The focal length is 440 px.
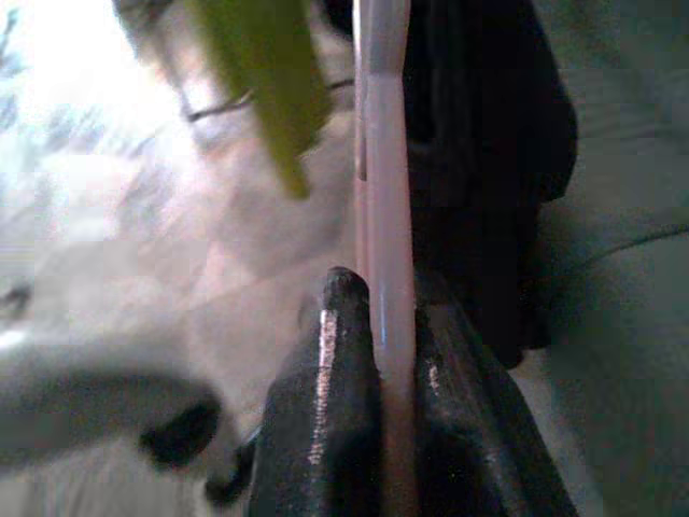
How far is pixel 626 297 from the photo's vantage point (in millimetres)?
424

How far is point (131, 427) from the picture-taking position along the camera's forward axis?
0.396 metres

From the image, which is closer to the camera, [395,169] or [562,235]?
[395,169]

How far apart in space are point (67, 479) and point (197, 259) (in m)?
0.483

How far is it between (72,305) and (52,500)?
0.390m

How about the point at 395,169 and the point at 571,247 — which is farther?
the point at 571,247

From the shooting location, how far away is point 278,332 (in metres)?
0.876

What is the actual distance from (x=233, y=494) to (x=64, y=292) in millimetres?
621

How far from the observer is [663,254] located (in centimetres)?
42.5

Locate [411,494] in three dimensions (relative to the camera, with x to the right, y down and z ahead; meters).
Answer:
(0.010, 0.035, 0.061)

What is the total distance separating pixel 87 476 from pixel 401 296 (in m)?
0.947

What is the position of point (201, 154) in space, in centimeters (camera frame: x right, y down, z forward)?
(-38.0, -27.1, 116.4)

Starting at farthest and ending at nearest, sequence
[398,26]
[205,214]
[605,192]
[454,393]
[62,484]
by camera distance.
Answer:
1. [205,214]
2. [62,484]
3. [605,192]
4. [398,26]
5. [454,393]

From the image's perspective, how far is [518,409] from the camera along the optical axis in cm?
5.9

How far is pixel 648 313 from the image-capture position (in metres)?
0.409

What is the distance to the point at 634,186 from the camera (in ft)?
1.527

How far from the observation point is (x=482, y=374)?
61mm

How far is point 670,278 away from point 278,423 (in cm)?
48.4

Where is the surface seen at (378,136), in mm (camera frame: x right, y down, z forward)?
(7, -22, 79)

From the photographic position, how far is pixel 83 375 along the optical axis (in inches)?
13.56

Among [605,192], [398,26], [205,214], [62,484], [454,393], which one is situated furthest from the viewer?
[205,214]

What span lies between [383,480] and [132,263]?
1.073 metres

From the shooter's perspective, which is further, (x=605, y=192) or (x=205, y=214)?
(x=205, y=214)
